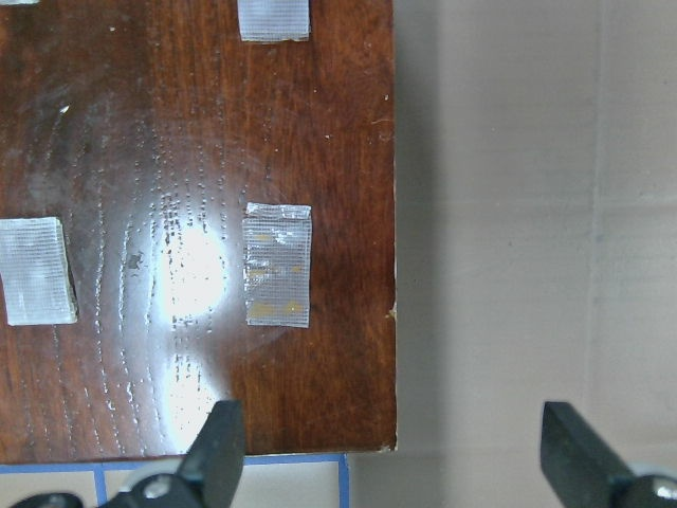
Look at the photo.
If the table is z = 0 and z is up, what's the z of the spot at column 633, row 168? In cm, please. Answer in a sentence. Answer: It's 0.0 centimetres up.
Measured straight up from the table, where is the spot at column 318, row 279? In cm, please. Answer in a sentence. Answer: Its height is 18.3 centimetres.
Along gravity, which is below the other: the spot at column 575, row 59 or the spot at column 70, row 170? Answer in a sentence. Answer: The spot at column 575, row 59 is lower.
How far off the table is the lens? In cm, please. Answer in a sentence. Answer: The camera is at 41.5 centimetres.
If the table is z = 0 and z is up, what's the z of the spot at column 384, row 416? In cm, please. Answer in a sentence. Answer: Its height is 18.7 centimetres.
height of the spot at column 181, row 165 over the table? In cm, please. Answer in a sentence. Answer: It's 17.9 centimetres up.
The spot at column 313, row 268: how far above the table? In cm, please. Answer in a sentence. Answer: Its height is 18.3 centimetres.
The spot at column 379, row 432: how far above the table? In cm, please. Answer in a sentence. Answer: It's 18.8 centimetres up.
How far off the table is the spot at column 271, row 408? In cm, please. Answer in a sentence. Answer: Its height is 18.5 centimetres.
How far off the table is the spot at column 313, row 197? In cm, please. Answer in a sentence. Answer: Its height is 18.1 centimetres.
